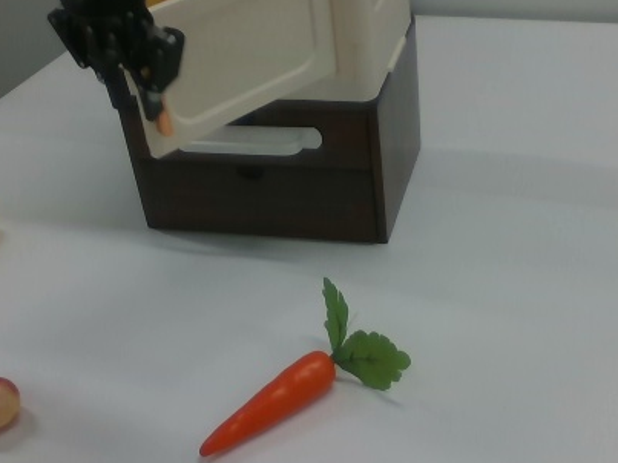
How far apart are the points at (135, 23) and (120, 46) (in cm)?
2.9
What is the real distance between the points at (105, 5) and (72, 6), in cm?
2.9
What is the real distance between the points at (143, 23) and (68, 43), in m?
0.099
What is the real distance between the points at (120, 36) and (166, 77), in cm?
5.3
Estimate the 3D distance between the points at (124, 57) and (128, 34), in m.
0.024
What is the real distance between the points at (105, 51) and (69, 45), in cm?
4.0
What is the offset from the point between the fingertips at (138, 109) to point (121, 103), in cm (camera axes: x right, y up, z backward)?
-1.7, 0.6, -0.5
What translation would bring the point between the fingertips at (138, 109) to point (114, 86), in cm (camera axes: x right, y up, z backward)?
-2.1, 2.0, 1.3
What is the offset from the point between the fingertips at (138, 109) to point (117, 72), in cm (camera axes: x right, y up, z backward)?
-1.8, 3.3, 1.5
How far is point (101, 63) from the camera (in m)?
0.851
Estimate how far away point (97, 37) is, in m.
0.824
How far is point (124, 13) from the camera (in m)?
0.780
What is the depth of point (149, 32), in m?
0.800
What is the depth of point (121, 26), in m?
0.803
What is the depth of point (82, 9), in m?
0.773
